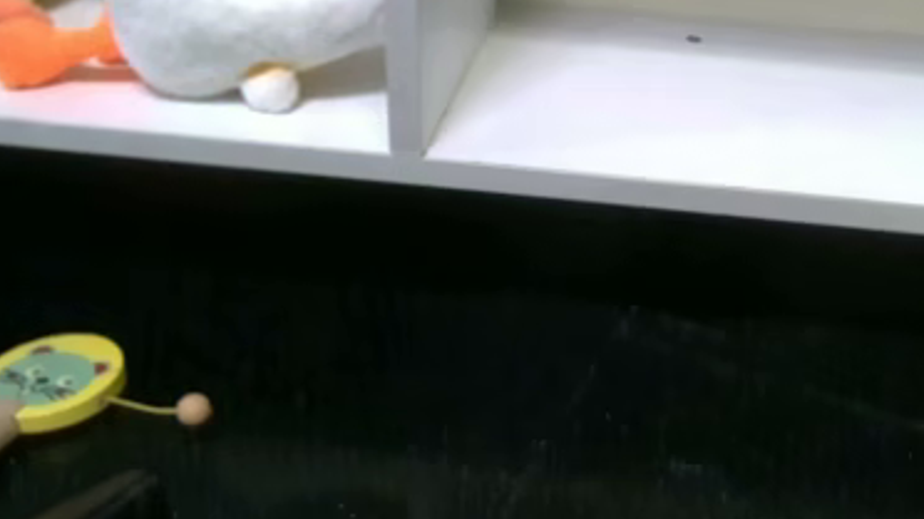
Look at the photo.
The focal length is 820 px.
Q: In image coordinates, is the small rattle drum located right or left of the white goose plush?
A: Left.
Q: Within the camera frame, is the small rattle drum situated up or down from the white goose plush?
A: Down.
